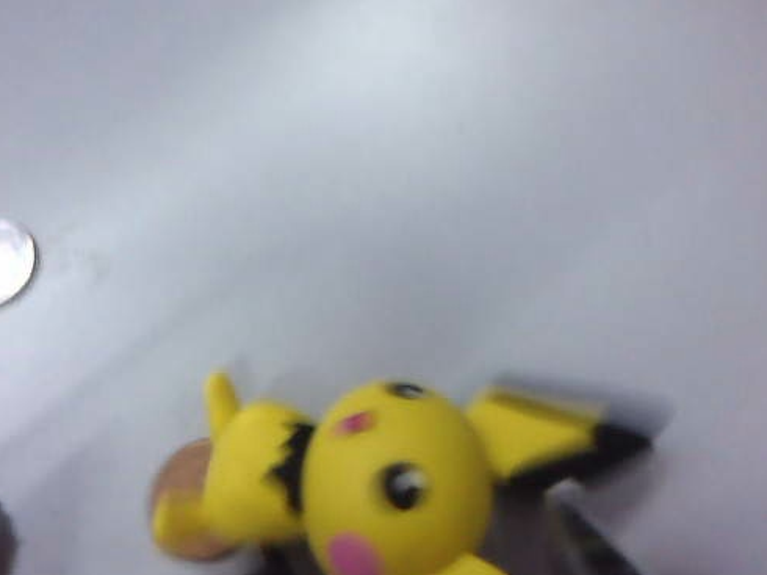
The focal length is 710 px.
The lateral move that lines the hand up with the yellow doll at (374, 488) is 0.5 inches to the right.
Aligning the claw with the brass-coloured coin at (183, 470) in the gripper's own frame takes 0.8 inches to the left and 0.9 inches down.
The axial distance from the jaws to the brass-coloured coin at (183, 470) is 1.0 inches.
